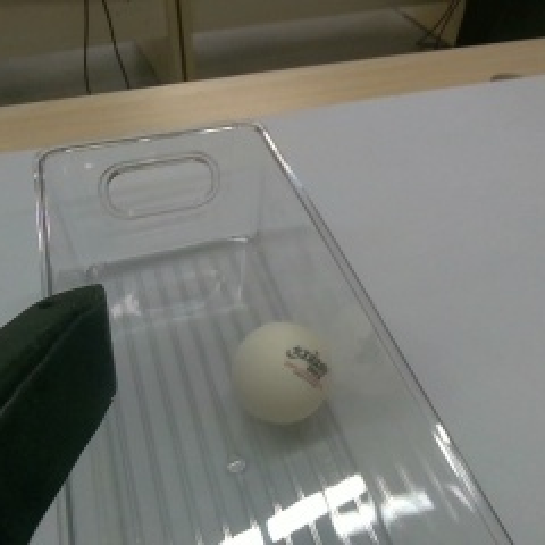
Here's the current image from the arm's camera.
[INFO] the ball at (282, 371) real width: 3.7 cm
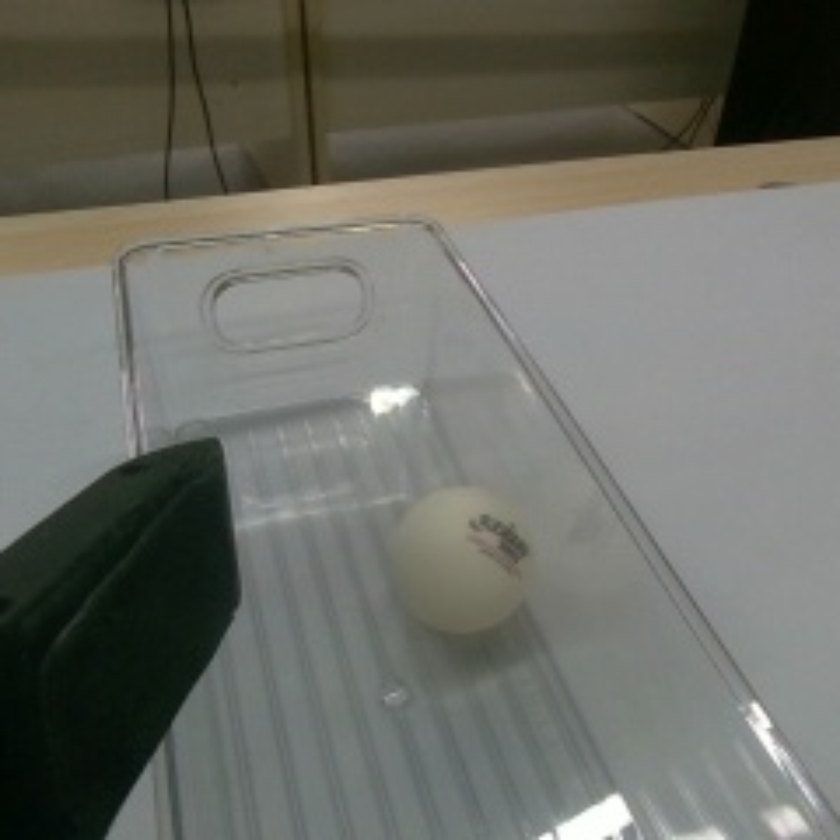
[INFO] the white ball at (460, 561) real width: 3.5 cm
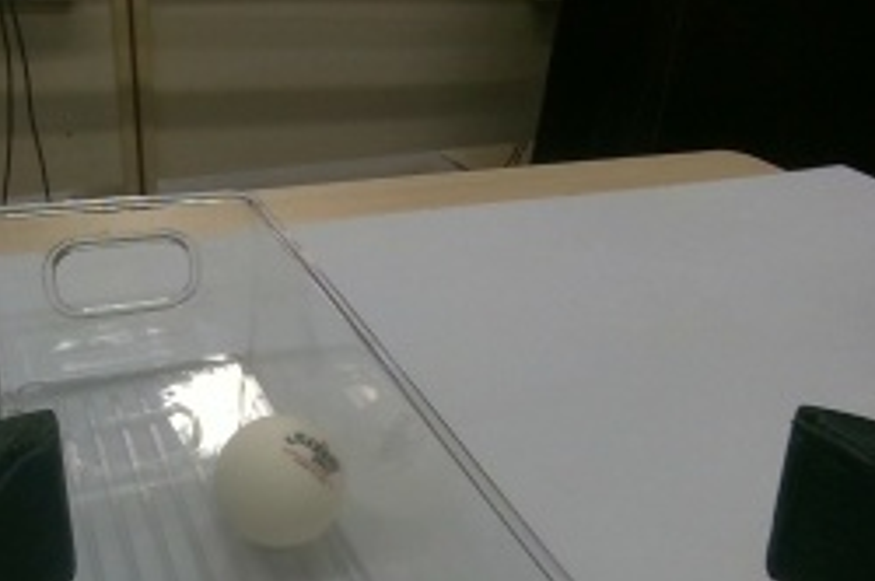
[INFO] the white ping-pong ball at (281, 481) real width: 3.7 cm
